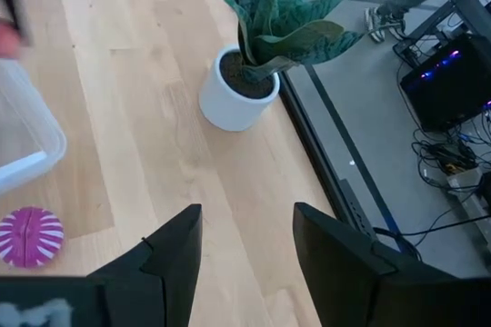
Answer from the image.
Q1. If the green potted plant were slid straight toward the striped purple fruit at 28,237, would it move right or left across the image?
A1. left

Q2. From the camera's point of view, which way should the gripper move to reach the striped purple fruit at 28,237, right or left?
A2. left

